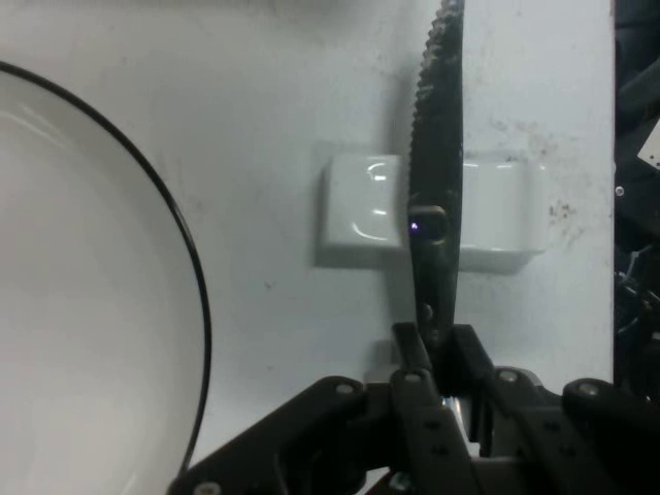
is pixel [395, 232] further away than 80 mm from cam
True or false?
True
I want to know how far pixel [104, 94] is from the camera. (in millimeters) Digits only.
211
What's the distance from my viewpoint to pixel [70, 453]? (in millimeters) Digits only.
199
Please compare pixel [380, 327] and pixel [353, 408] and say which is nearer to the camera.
pixel [353, 408]
